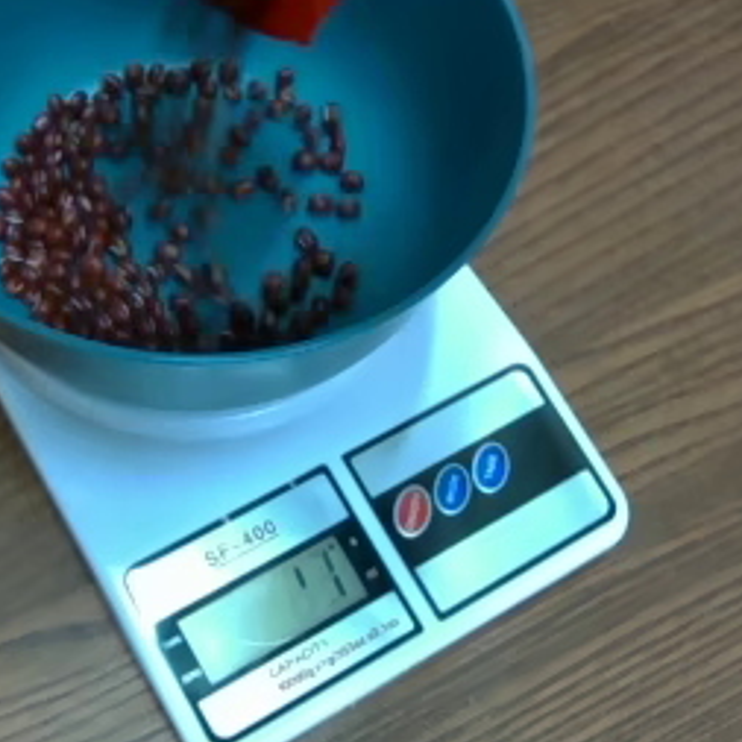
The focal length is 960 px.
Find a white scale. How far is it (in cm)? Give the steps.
Location: (315, 529)
Edges: (83, 552), (506, 317)
Size in pixels = sqrt((506 - 83)^2 + (552 - 317)^2) = 484 px
Actual size ≈ 15.0 cm
Distance = focal length * actual size / size in pixels = 960 * 15.0 / 484 = 29.8 cm
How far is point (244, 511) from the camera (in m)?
0.27
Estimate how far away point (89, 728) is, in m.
0.27
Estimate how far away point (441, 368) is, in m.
0.29
